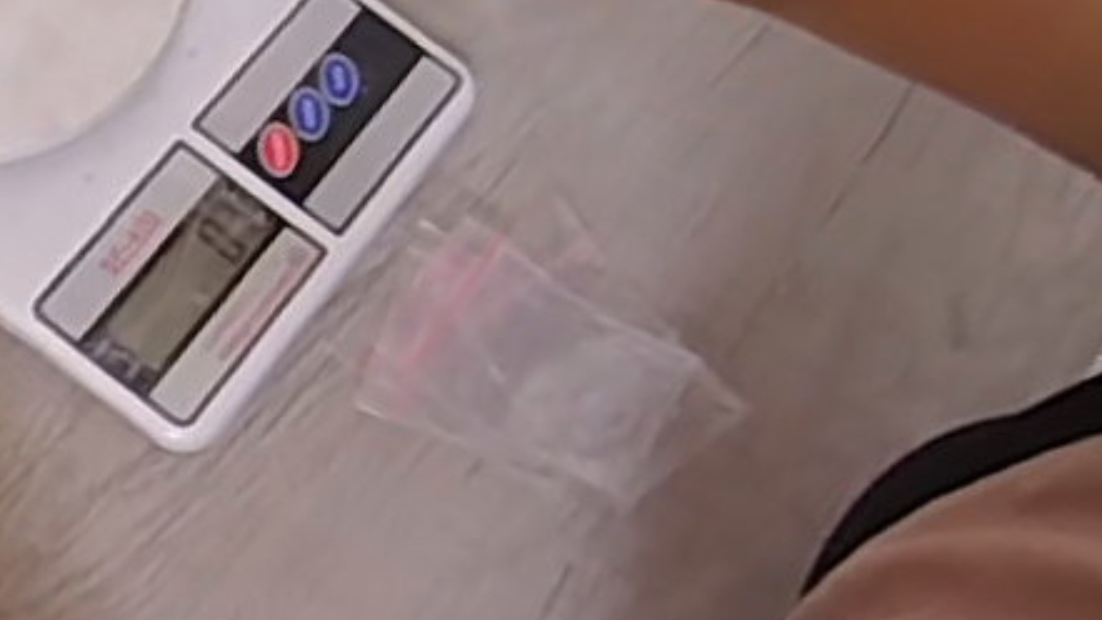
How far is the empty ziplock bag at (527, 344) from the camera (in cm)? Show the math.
Edges: (394, 287), (741, 417)
Real size ≈ 10.9 cm
Apparent size = √((741 - 394)² + (417 - 287)²) = 371 px
Focal length ≈ 1520 px
Distance = focal length · real size / apparent size = 1520 · 10.9 / 371 = 44.7 cm
